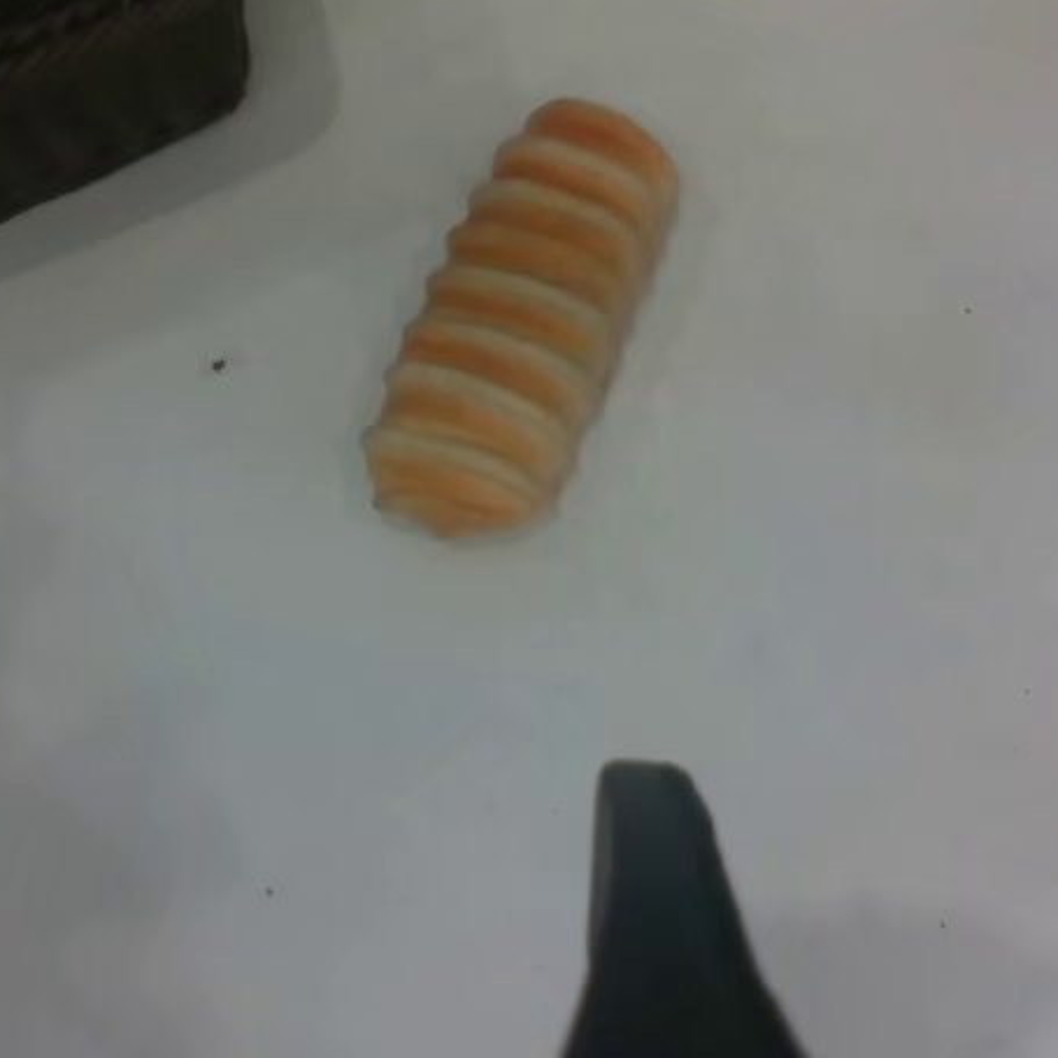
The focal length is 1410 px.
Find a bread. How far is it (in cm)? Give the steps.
Location: (498, 382)
Opposite edges: (431, 531), (616, 112)
Apparent size = sqrt((616 - 431)**2 + (531 - 112)**2) = 458 px
Real size ~ 14.4 cm
Distance = focal length * real size / apparent size = 1410 * 14.4 / 458 = 44.3 cm
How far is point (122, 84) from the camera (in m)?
0.460
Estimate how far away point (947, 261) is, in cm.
45.7
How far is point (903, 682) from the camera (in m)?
0.419
